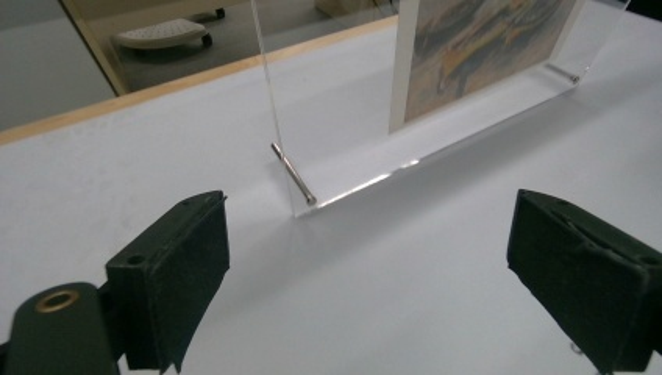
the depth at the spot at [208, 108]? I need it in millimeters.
Its depth is about 350 millimeters.
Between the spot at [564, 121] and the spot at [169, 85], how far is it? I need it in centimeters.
It's about 43.2 centimeters.
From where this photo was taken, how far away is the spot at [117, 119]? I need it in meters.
Close to 0.342 meters.
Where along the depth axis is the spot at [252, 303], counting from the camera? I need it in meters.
About 0.213 meters from the camera.
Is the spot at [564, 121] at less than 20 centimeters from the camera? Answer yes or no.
No.
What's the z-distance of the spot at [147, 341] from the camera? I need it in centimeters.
The spot at [147, 341] sits about 6.4 centimeters away.
